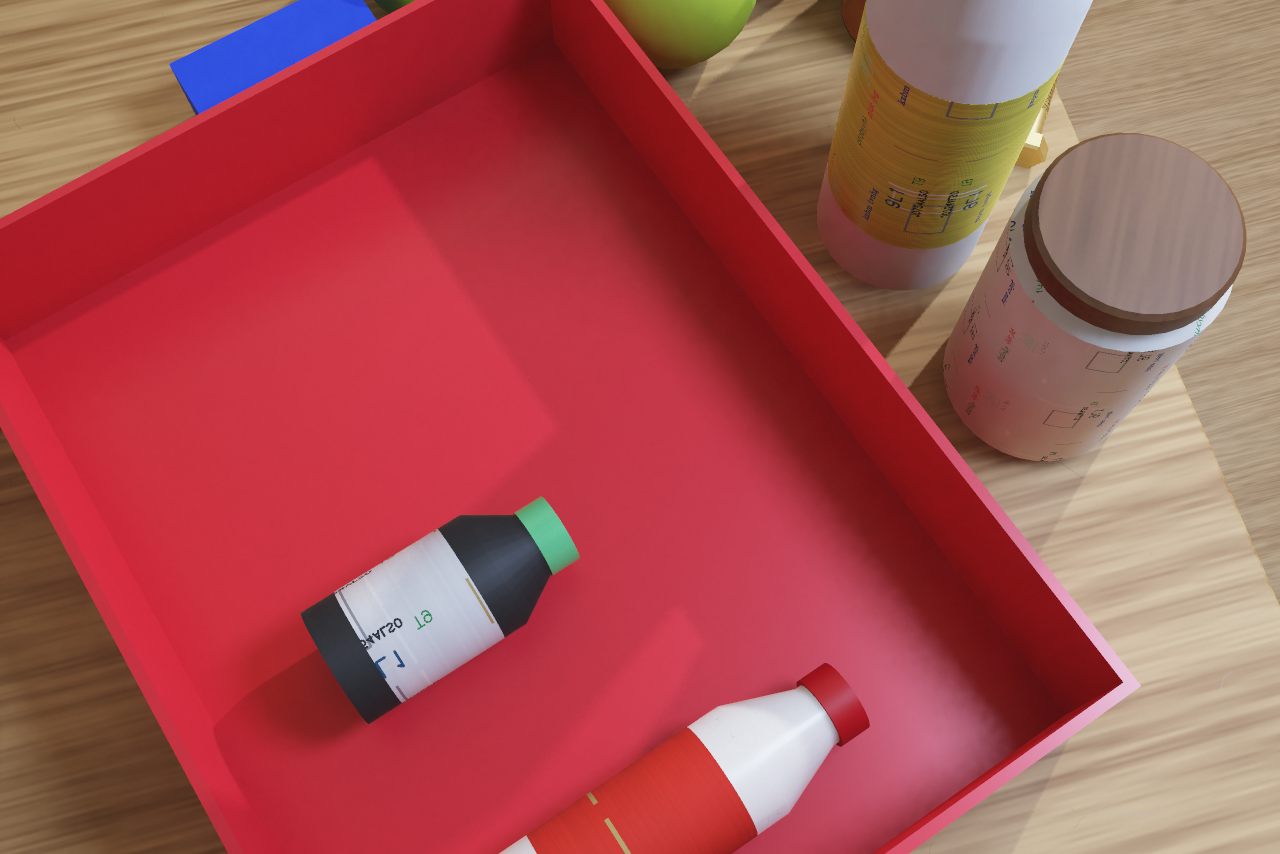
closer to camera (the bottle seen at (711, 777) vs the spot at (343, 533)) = the bottle seen at (711, 777)
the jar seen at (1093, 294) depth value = 481 millimetres
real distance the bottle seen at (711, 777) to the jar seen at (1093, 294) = 220 millimetres
